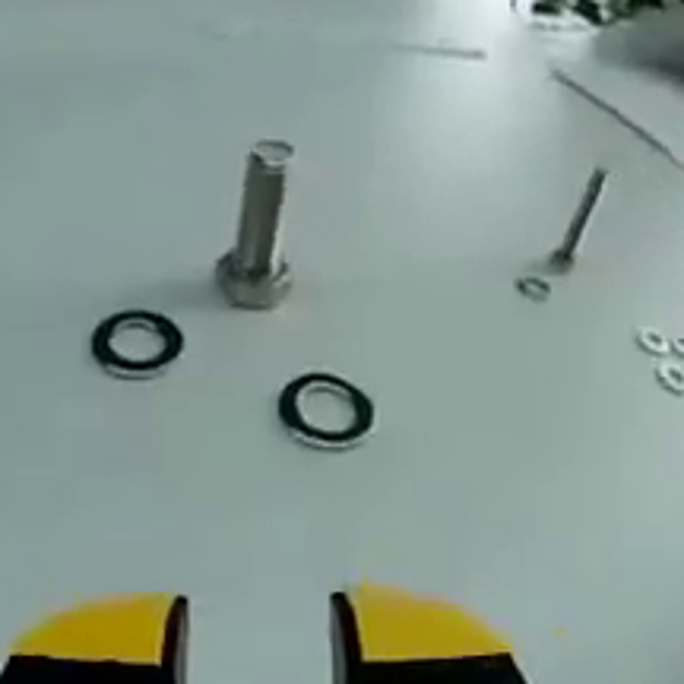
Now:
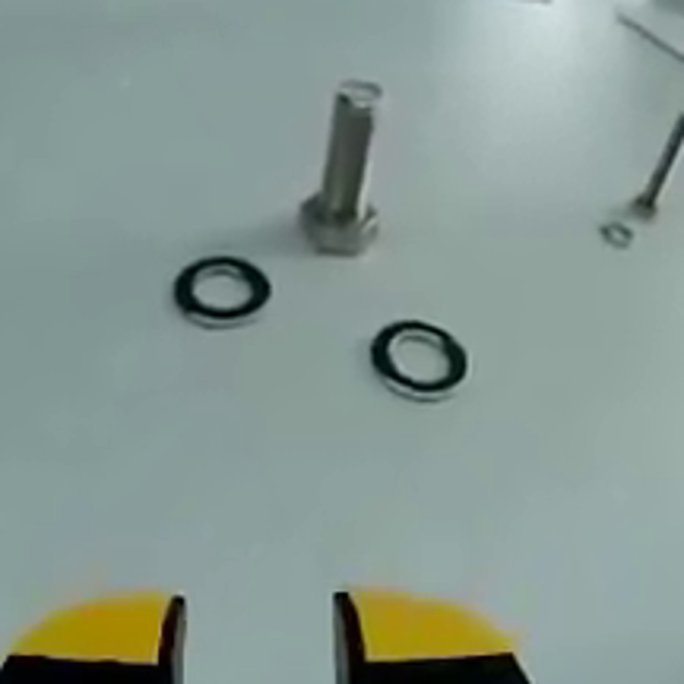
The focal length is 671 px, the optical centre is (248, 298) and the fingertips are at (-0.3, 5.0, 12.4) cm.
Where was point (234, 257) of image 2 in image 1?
[150, 311]
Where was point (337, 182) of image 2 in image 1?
[250, 239]
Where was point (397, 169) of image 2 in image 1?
[315, 225]
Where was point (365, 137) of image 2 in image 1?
[277, 196]
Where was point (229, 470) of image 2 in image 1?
[139, 515]
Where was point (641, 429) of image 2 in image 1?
[551, 475]
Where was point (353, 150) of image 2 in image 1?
[265, 208]
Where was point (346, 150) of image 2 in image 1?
[259, 208]
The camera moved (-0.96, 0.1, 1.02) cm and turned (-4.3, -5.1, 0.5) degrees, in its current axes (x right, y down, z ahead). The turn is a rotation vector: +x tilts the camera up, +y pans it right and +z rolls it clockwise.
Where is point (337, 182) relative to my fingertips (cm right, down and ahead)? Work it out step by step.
In image 1: (250, 239)
Lens distortion: too large to triangulate
Depth: about 26.0 cm
Right of the camera = (x - centre x) * depth / focal length = (337 - 248) * 26.0 / 671 = 3.4 cm
Down from the camera = (y - centre y) * depth / focal length = (182 - 298) * 26.0 / 671 = -4.5 cm
From the fingertips = (right, down, depth) - fingertips = (3.4, -4.5, 26.0) - (-0.3, 5.0, 12.4) = (3.7, -9.5, 13.6) cm
Would closing now pinch that exact spot? no
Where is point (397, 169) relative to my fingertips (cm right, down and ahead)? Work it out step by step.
In image 1: (315, 225)
Lens distortion: too large to triangulate
Depth: about 32.7 cm
Right of the camera: about 7.5 cm
Down from the camera: about -6.5 cm
From the fingertips = (right, down, depth) - fingertips = (7.5, -6.5, 32.7) - (-0.3, 5.0, 12.4) = (7.8, -11.5, 20.3) cm
Would closing now pinch that exact spot? no
